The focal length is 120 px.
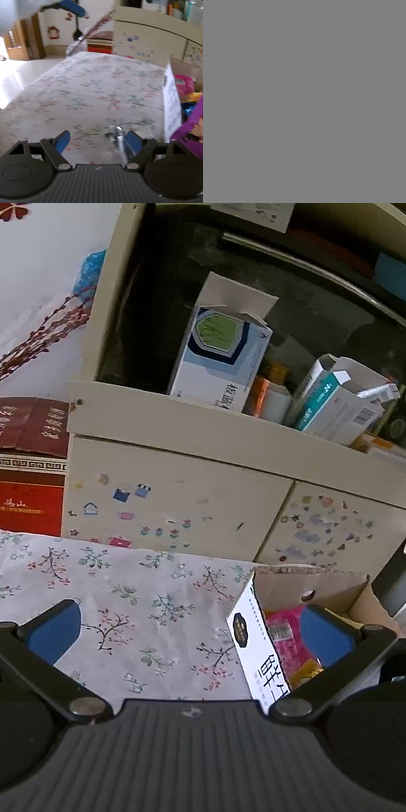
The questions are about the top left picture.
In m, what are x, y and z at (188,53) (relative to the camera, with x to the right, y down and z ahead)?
(0.297, -0.167, 0.292)

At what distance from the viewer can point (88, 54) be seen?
44.7cm

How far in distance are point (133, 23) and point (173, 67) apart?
0.203m

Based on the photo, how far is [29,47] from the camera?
1.097 m

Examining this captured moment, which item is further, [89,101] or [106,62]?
[106,62]

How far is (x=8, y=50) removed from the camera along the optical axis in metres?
1.200

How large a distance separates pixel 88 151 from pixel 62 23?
118.2 centimetres

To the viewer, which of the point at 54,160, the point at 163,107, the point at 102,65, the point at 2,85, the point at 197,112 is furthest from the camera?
the point at 2,85

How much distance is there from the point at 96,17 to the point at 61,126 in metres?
0.921

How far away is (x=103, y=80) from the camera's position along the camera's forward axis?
0.308 metres

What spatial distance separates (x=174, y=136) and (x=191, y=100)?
0.102 meters

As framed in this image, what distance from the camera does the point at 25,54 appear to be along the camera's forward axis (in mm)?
1138

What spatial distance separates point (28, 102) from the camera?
25.3 cm

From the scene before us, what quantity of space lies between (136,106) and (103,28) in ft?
2.525

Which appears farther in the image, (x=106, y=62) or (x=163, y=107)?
(x=106, y=62)

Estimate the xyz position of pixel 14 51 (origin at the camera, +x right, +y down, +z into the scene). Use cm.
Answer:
(-120.0, -71.4, 116.6)

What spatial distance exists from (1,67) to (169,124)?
77.59 inches

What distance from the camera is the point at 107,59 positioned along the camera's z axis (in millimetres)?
407

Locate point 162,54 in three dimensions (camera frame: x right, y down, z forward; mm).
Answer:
(215, -167, 346)

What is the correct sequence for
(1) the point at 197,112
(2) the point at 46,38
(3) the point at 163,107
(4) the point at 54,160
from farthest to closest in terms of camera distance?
(2) the point at 46,38 > (3) the point at 163,107 > (1) the point at 197,112 > (4) the point at 54,160

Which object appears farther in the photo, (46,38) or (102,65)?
(46,38)

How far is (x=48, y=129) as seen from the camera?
198 millimetres

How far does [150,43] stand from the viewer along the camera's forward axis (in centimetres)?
34.4
